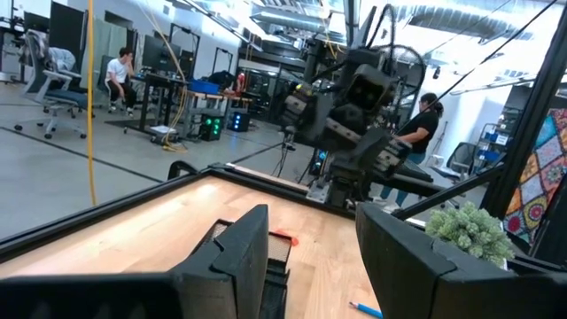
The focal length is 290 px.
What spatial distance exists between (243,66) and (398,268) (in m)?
5.461

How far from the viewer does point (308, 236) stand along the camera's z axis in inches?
23.33

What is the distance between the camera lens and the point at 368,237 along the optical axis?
93 mm

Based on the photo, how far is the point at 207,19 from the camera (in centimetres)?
497.6

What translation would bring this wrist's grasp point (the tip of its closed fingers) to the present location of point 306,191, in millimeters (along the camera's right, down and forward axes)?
(48, 66, 717)

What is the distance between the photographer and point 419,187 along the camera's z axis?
1159mm

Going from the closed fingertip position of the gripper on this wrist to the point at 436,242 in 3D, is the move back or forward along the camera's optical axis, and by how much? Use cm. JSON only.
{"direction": "back", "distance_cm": 3.7}

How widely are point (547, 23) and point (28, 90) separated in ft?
20.363

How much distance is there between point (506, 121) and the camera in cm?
424.4

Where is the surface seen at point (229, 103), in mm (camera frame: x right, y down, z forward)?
(-1001, -1041, 5056)

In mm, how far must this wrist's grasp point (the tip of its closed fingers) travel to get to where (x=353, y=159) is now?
246

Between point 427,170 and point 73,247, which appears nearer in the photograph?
point 73,247

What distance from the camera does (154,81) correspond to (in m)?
3.937

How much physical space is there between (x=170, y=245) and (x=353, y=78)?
1.197 feet

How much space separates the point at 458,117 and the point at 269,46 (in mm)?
3363

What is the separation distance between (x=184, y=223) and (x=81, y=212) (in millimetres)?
158

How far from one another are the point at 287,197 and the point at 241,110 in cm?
462.6

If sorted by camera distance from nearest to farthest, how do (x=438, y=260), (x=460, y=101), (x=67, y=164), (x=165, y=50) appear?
(x=438, y=260) < (x=67, y=164) < (x=165, y=50) < (x=460, y=101)

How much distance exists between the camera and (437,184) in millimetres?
1153

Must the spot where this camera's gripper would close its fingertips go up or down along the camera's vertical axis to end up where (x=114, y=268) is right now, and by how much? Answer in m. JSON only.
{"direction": "down", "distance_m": 0.116}

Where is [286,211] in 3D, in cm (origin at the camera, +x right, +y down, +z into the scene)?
(0.2, 11.8, 69.1)

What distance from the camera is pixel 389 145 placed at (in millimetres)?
393

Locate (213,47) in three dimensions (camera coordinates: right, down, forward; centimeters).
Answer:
(-127.5, -203.9, 506.9)

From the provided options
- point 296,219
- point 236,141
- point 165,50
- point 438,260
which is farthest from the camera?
point 236,141

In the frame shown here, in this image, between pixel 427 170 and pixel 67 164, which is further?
pixel 67 164

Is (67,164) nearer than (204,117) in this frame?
Yes

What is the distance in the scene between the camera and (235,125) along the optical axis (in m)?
5.250
